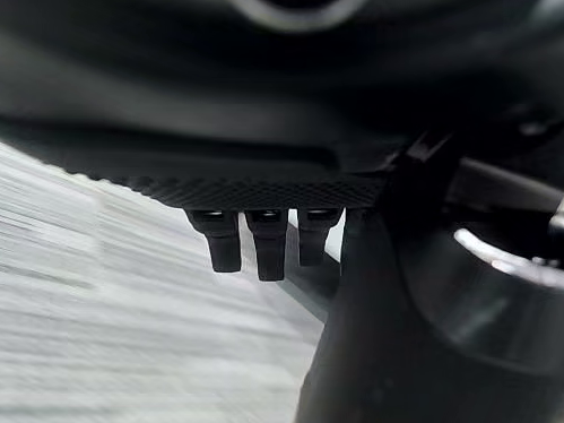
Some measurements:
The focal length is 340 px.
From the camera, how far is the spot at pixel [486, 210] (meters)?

The estimated depth of the spot at pixel [486, 210] from the camera is 0.062 m.

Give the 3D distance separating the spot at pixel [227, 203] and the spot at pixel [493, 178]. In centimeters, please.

A string stretched from the spot at pixel [227, 203] to the spot at pixel [493, 178] would measure 6.0 cm.

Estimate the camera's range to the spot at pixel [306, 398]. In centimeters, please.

Along the camera's viewing axis, the spot at pixel [306, 398] is 7.9 cm out.

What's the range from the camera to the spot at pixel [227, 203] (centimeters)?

The z-distance from the camera to the spot at pixel [227, 203] is 9.0 cm.

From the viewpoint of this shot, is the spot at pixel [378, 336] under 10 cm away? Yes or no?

Yes

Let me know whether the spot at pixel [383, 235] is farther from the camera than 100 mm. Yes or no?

No

